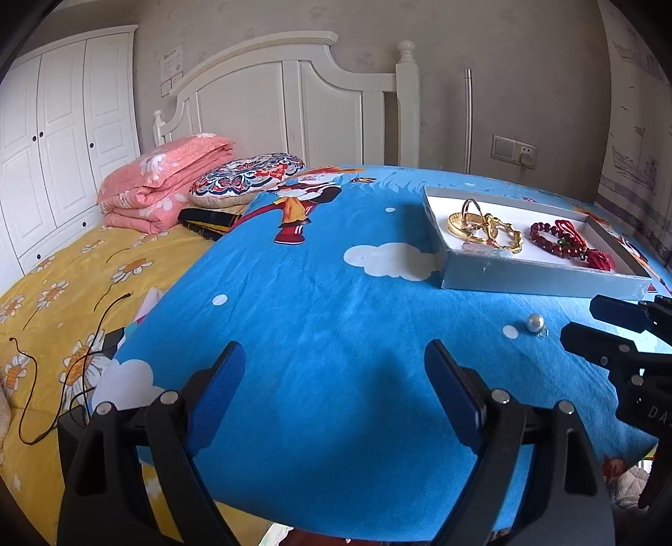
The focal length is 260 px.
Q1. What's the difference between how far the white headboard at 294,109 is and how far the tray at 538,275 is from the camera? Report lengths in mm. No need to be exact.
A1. Approximately 693 millimetres.

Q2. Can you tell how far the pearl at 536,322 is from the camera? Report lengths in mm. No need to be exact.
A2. Around 134 millimetres.

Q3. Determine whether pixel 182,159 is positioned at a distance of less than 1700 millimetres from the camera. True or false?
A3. true

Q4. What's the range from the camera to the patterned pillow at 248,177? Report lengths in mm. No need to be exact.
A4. That's 624 millimetres.

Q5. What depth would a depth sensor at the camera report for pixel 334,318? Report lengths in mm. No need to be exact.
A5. Somewhere near 168 millimetres.

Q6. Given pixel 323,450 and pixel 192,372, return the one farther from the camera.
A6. Pixel 192,372 is farther.

